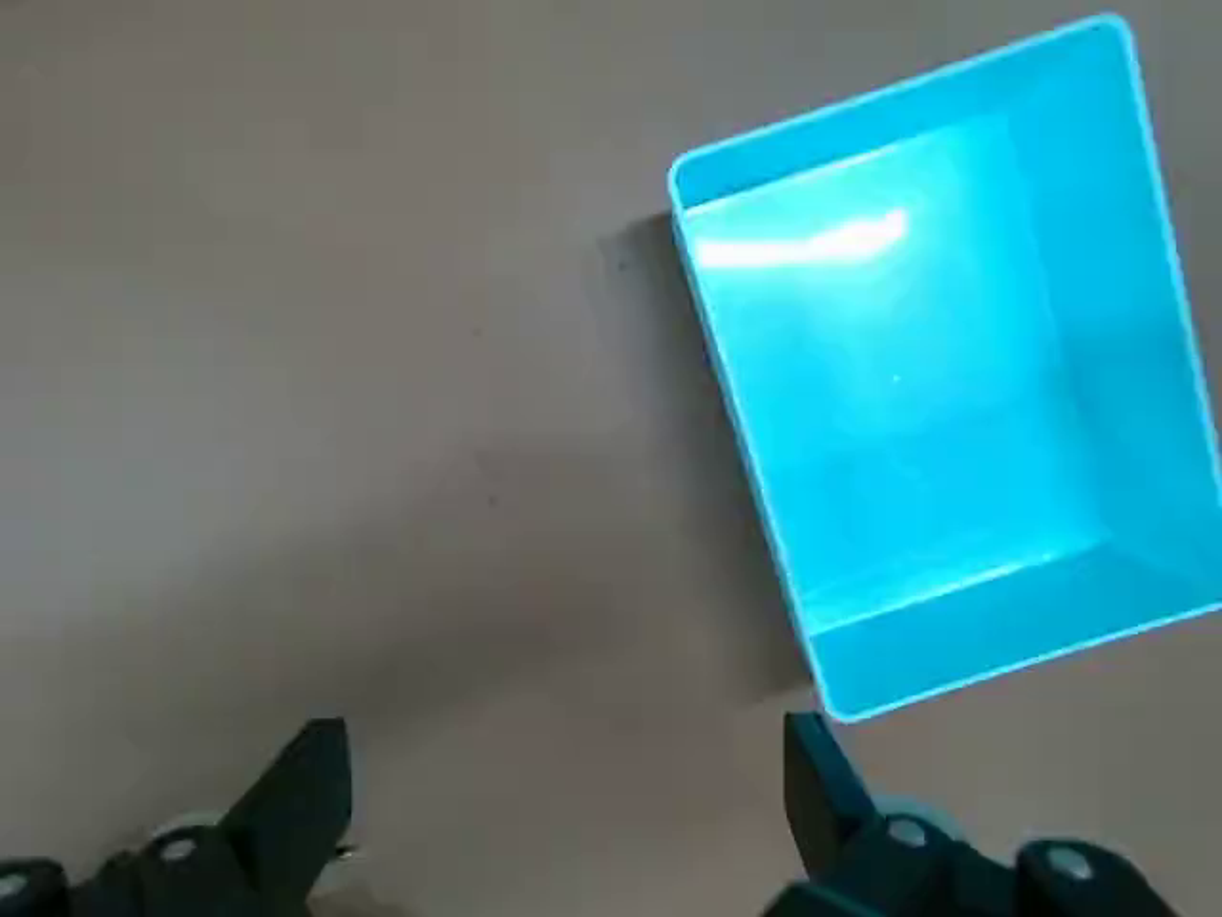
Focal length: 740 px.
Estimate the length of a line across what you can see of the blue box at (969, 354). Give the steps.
True span ~ 32.3 cm
Endpoints: (887, 89), (1063, 654)
Span in pixels = sqrt((1063 - 887)**2 + (654 - 89)**2) = 592 px
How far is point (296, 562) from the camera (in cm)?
49.7
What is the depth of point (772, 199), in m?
0.47
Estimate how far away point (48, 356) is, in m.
0.48
